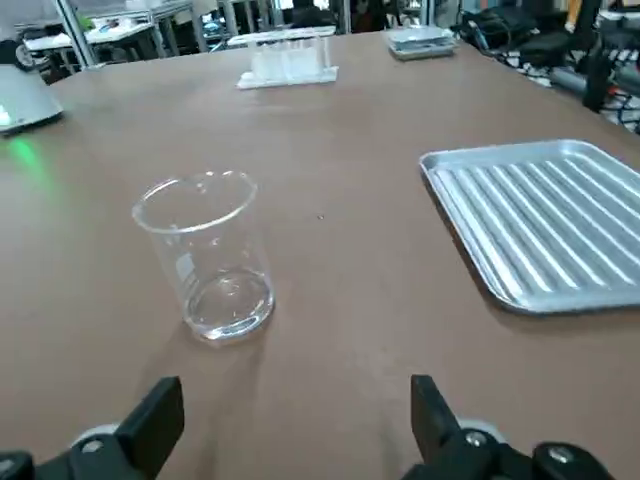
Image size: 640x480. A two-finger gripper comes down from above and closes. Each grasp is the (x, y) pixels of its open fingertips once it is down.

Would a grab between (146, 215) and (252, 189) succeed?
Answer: No

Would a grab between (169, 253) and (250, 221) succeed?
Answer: No

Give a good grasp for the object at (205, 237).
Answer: [[142, 255], [271, 216]]

